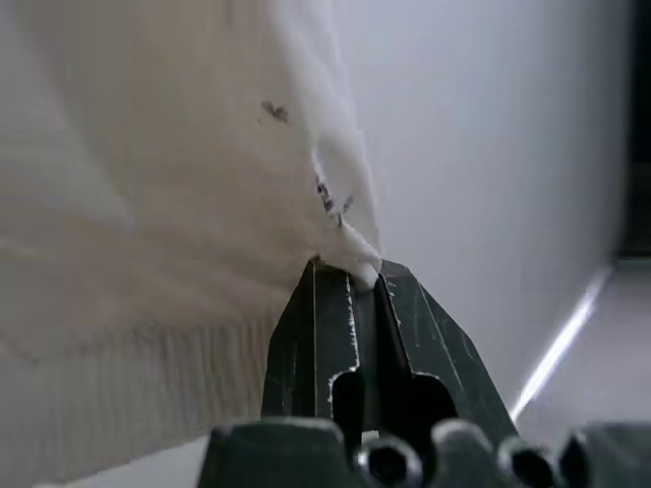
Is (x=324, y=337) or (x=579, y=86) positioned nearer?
(x=324, y=337)

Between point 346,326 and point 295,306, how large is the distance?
0.01 metres

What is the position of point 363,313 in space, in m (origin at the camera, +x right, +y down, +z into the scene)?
(0.008, 0.012, 0.071)

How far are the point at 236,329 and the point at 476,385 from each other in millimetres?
63

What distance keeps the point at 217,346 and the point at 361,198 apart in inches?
2.32

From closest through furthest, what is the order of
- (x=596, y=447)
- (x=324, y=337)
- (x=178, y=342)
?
1. (x=596, y=447)
2. (x=324, y=337)
3. (x=178, y=342)

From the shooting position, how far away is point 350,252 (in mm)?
73

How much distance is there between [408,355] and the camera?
0.06 metres

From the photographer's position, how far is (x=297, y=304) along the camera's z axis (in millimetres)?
72

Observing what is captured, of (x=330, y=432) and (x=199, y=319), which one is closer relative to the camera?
(x=330, y=432)

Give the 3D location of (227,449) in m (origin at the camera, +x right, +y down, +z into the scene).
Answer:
(-0.011, 0.023, 0.045)

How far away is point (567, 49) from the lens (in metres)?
0.80

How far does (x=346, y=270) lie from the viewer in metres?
0.07

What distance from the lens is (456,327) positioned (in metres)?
0.07

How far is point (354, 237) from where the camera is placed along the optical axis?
73 mm

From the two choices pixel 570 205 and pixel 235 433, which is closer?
pixel 235 433

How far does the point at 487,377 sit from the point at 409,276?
0.02 m

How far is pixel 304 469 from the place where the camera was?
0.04 meters

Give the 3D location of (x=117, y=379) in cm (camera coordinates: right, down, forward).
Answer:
(-5.3, 3.6, 10.4)

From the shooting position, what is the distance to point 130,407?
0.338 ft

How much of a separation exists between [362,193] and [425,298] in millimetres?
22

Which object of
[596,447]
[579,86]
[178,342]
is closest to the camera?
[596,447]
